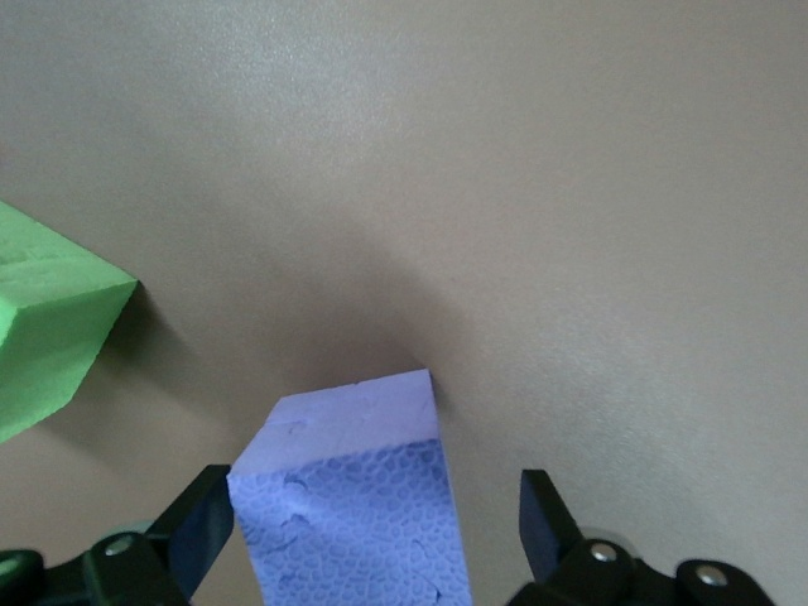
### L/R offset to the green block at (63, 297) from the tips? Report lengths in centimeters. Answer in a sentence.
The off-center distance of the green block at (63, 297) from the gripper centerline is 8.7 cm left.

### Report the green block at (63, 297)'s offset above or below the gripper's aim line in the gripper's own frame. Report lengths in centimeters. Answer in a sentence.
Measured in the wrist cam image, the green block at (63, 297)'s vertical distance from the end effector's aim line is 6.7 cm up.

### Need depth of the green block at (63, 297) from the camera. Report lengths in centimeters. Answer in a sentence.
The scene depth at the green block at (63, 297) is 13.8 cm.

